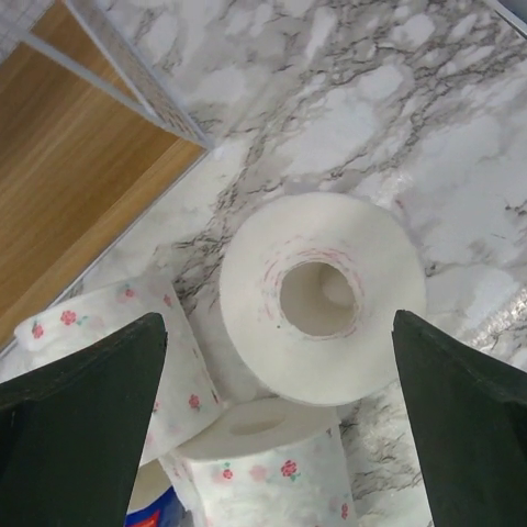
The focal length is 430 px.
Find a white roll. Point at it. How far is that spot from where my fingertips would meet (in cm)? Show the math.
Where the fingertips would meet: pixel (277, 322), depth: about 14.9 cm
White roll: pixel (305, 238), depth: about 22.2 cm
Ahead = object depth - fingertip depth = 22.2 - 14.9 = 7.3 cm
Right of the fingertips: about 1.2 cm
Down from the fingertips: about -3.3 cm
Distance = sqrt(ahead^2 + right^2 + down^2) = sqrt(7.3^2 + 1.2^2 + (-3.3)^2) = 8.1 cm
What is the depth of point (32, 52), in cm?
37.3
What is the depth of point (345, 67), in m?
0.327
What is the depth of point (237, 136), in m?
0.348
